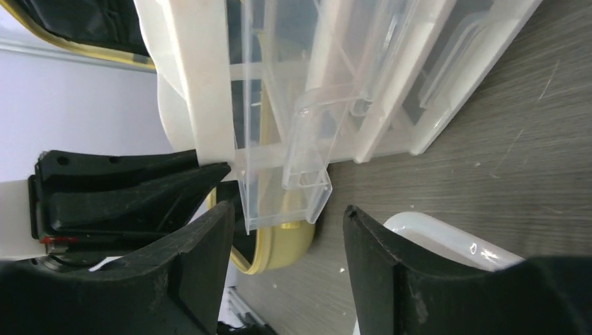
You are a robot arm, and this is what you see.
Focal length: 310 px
For this image, determine the depth of point (47, 240).
1: 7.9in
2: 4.2in
-> 1
Please report the distance between the lens and point (258, 238).
1: 17.1in
2: 4.3in
3: 8.6in
-> 1
Point (288, 294) is how far from point (293, 282)?
1: 0.9in
2: 2.1in
3: 1.4in
4: 3.2in
-> 3
Report the depth value at point (128, 49).
1: 27.4in
2: 15.1in
-> 1
How distant is point (47, 240) from point (525, 60)?
1: 14.7in
2: 66.7in
3: 31.3in
-> 1
Guess how far point (288, 294) is from the lens.
1: 54.6in
2: 24.4in
3: 36.5in
4: 81.7in
-> 2
